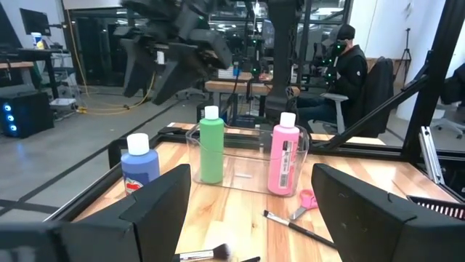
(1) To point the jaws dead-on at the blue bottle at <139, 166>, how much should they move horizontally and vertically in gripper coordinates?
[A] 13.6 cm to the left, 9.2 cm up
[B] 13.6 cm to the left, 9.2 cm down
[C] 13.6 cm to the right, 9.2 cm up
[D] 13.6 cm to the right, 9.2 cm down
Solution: [B]
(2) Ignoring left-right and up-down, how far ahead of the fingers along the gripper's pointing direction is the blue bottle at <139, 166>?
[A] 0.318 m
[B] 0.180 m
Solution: [B]
